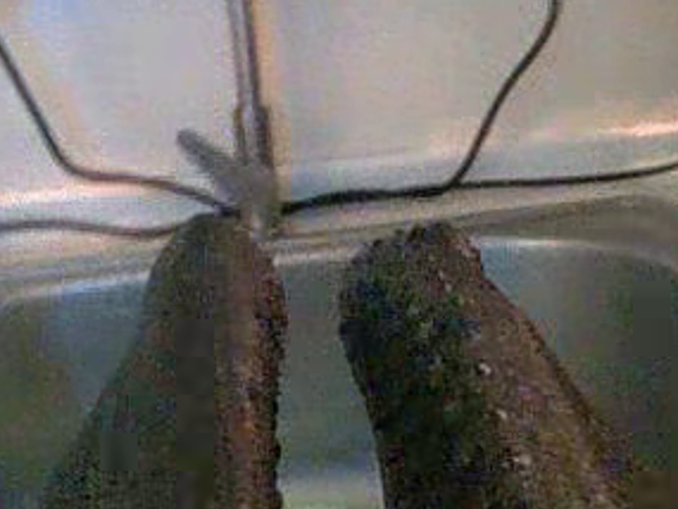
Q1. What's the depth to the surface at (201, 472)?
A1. About 0.065m from the camera.

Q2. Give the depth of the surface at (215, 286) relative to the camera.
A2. The camera is 0.087m from the surface at (215, 286).

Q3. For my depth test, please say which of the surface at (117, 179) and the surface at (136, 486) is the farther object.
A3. Looks like the surface at (117, 179).

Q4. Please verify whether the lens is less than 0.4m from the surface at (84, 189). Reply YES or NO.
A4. NO

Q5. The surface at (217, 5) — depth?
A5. Depth: 0.661m.

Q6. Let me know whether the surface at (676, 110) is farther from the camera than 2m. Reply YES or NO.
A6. NO

